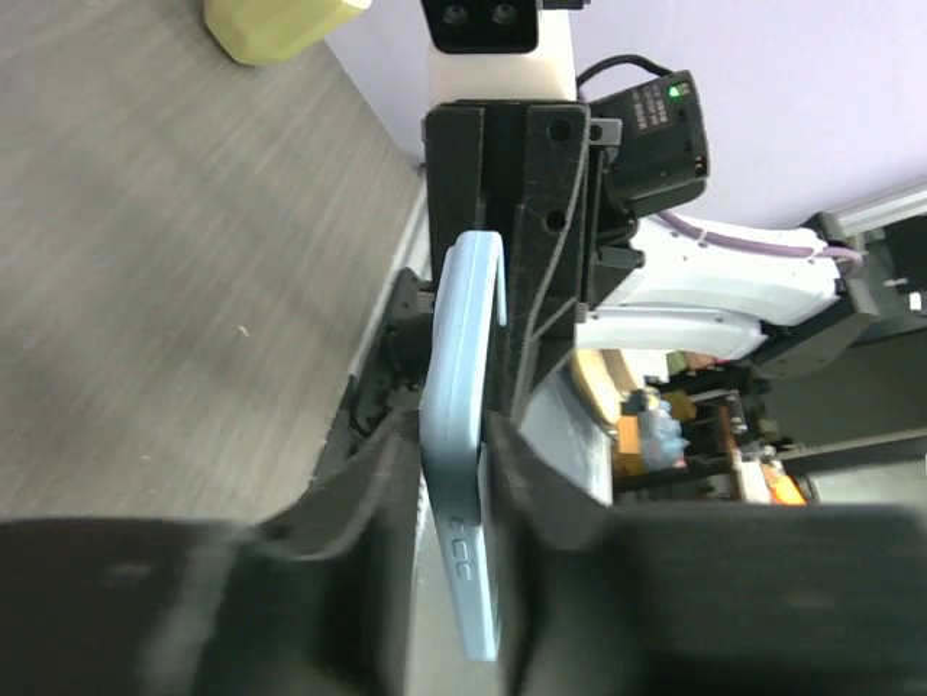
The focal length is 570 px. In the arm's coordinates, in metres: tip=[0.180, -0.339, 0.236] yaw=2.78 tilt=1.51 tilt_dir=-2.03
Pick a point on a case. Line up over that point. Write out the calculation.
Case: at (464, 479)
Where the gripper would land: (40, 544)
Gap right in the picture ≈ -0.013 m (as if seen from straight overhead; perspective puts the point's pixel right of the landing spot)
Gap up in the picture ≈ -0.022 m (as if seen from straight overhead; perspective puts the point's pixel above the landing spot)
Picture right, in the arm's axes = (cos(yaw), sin(yaw)) = (cos(2.78), sin(2.78)) = (-0.935, 0.354)
Picture up, in the arm's axes = (-sin(yaw), cos(yaw)) = (-0.354, -0.935)
Move = gap right × picture right + gap up × picture up = -0.013 × (-0.935, 0.354) + (-0.022) × (-0.354, -0.935) = (0.020, 0.016) m
New position = tip + move = (0.180, -0.339) + (0.020, 0.016) = (0.200, -0.323) m
Length of the move = √(0.020² + 0.016²) = 0.026 m
Lined up before moving (within 0.02 m)? 0.026 ≥ 0.02, so no
